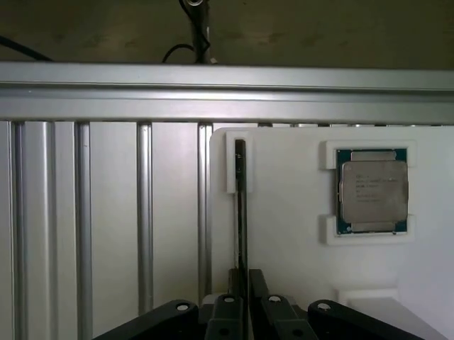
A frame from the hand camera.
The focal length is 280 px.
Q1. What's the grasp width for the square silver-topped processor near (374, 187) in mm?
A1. 41 millimeters

